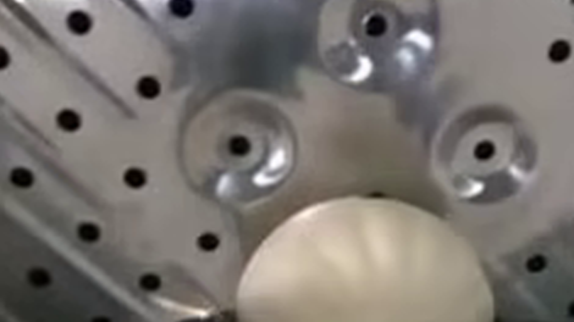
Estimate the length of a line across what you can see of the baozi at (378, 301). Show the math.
Physical size ≈ 7.5 cm
Edges: (238, 301), (494, 301)
Apparent size = 494 − 238 = 256 px
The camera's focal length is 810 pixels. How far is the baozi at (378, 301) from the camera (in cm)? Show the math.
Distance = focal length × physical size ÷ apparent size = 810 × 7.5 ÷ 256 = 23.7 cm
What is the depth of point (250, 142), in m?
0.231
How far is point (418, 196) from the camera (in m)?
0.243
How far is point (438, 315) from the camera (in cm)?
23.1
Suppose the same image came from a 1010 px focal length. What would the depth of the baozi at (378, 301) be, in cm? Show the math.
Distance = focal length × physical size ÷ apparent size = 1010 × 7.5 ÷ 256 = 29.6 cm
